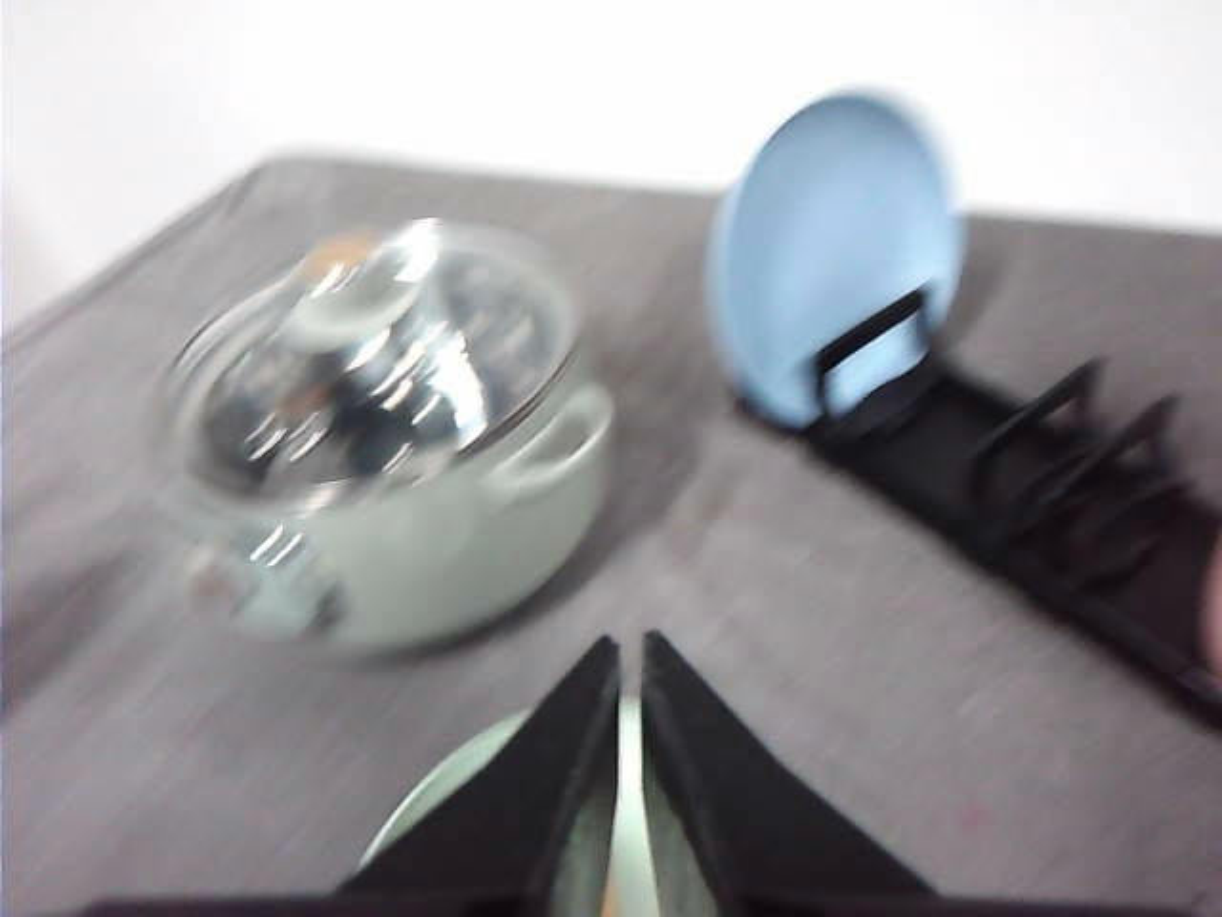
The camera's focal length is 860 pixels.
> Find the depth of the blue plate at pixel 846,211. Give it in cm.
Its depth is about 56.1 centimetres.
